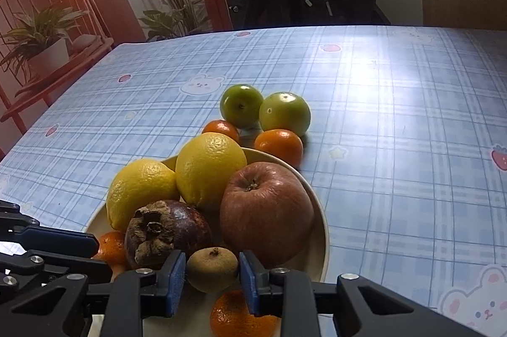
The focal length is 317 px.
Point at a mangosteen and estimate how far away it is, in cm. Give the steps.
Pixel: (166, 232)
Endpoints: (125, 248), (202, 216)
Apparent size = √((202 − 125)² + (248 − 216)²) = 83 px
True size ≈ 5.0 cm
Distance = focal length × true size ÷ apparent size = 317 × 5.0 ÷ 83 = 19.1 cm
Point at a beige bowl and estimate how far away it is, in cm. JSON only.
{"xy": [316, 204], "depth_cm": 18.8}
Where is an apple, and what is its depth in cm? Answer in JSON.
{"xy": [266, 211], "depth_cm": 16.8}
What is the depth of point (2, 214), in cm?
16.3
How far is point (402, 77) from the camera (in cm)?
28.5
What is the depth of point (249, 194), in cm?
17.6
